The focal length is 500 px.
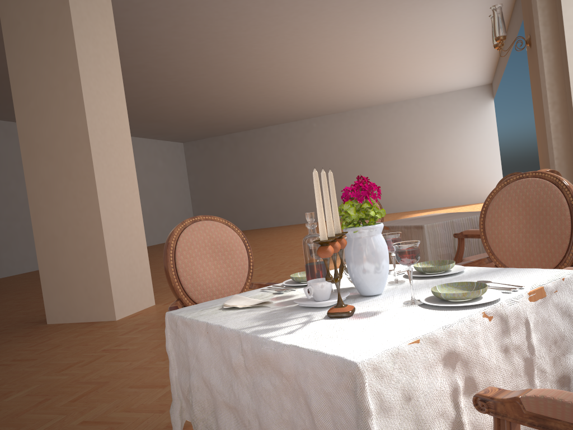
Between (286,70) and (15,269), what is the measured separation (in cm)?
852

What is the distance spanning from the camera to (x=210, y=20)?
803 centimetres

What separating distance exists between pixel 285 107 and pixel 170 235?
581 inches

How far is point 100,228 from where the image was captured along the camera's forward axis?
4.88 m

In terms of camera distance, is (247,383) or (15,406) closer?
(247,383)

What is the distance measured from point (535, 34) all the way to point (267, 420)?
12.3 feet

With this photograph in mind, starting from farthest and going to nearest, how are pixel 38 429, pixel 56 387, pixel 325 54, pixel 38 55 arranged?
pixel 325 54 > pixel 38 55 > pixel 56 387 > pixel 38 429

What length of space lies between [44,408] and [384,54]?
10.6 m

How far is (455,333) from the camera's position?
911 millimetres

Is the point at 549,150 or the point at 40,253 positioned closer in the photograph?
the point at 549,150

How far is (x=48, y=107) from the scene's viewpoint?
4970mm

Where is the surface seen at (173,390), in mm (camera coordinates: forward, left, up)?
(1391, 318, -475)

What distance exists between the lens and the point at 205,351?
1211mm

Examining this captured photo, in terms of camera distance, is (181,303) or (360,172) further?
(360,172)

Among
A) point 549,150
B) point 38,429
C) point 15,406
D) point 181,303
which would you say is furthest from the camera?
point 549,150

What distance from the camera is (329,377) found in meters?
0.83

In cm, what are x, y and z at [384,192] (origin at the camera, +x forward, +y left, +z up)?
(1843, -363, 105)

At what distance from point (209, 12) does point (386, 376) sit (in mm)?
7832

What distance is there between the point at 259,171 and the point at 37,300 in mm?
13500

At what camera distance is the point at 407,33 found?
10113 mm

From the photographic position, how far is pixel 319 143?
19.1 m

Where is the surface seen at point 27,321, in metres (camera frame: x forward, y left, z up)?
(5.57, 2.91, -1.12)

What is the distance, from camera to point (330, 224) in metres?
1.07
